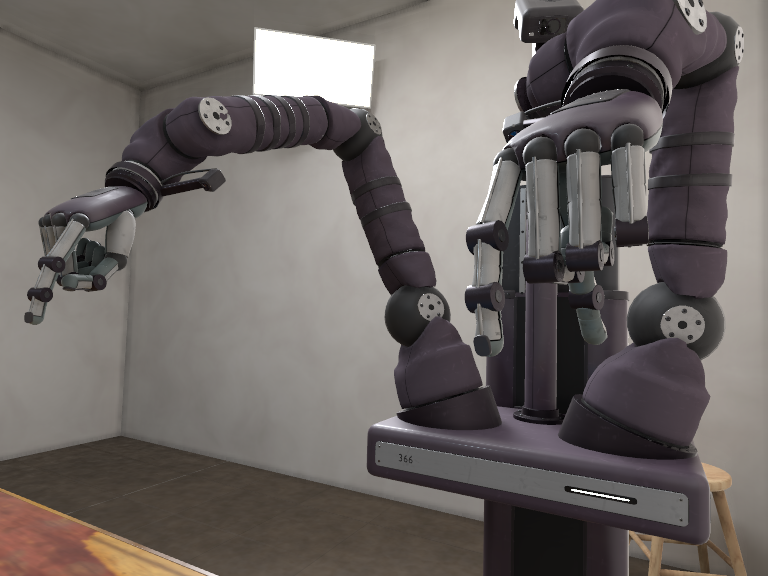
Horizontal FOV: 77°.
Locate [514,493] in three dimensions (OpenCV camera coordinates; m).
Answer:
(0.172, 0.271, 0.635)

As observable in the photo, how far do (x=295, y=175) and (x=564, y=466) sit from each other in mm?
2582

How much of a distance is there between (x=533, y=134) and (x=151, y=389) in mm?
3691

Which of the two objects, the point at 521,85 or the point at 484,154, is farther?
the point at 484,154

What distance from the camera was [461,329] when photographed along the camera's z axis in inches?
92.10

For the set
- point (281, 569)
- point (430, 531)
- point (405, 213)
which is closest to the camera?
point (405, 213)

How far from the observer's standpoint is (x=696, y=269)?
24.13 inches

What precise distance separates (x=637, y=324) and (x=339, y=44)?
2.34m

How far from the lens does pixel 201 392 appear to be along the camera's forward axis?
10.412ft

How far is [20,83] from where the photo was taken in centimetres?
299.2

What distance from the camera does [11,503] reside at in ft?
1.41

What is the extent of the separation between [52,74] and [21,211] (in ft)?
3.08

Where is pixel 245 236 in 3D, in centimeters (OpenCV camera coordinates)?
(-88.2, -32.8, 307.2)

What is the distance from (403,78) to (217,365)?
2.08m

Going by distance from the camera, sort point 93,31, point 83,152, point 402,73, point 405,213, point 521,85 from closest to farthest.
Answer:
point 521,85 < point 405,213 < point 402,73 < point 93,31 < point 83,152

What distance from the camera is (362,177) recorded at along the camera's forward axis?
85.3cm

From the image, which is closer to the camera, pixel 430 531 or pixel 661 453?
pixel 661 453

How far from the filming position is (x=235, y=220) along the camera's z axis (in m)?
3.12

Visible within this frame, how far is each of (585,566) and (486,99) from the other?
2065mm

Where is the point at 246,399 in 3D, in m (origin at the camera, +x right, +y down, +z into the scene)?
(-0.849, 0.689, 2.980)

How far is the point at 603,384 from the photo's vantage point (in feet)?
2.15

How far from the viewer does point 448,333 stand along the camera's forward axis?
79.7 centimetres

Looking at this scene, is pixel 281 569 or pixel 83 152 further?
pixel 83 152
